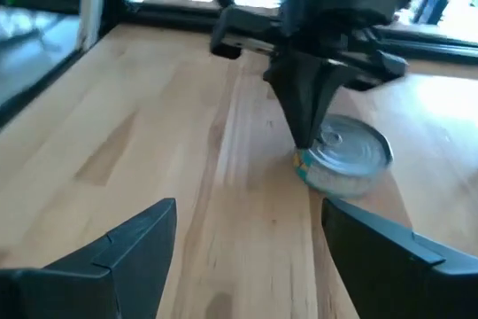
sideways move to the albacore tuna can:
Right 9 cm.
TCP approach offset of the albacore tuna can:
14 cm.
